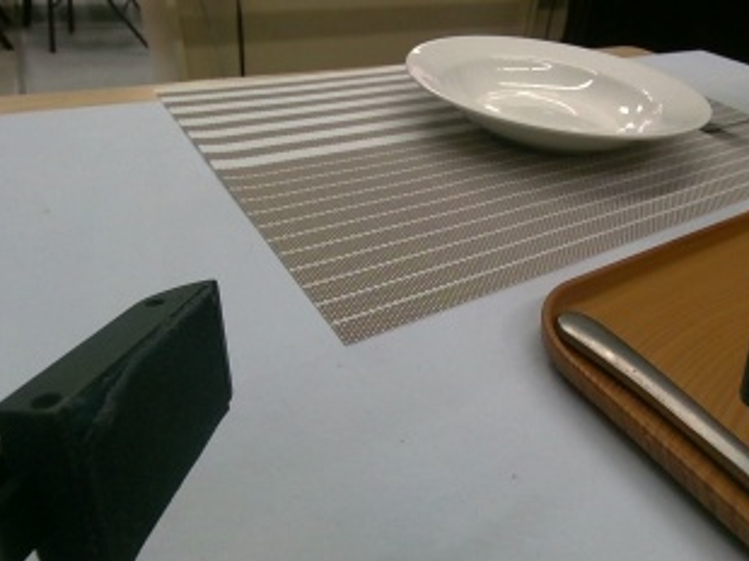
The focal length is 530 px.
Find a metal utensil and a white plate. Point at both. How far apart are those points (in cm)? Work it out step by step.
Metal utensil: at (585, 332), depth ≈ 19.5 cm
White plate: at (564, 97), depth ≈ 42.7 cm
Offset across the image ≈ 18.0 cm
Depth offset = 42.7 − 19.5 = 23.2 cm
Straight-line distance = √(offset across the image² + depth offset²) = √(18.0² + 23.2²) = 29.4 cm
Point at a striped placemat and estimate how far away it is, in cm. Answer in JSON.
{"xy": [414, 214], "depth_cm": 27.2}
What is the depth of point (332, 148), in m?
0.324
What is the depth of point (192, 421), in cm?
7.8
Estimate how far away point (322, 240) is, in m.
0.246
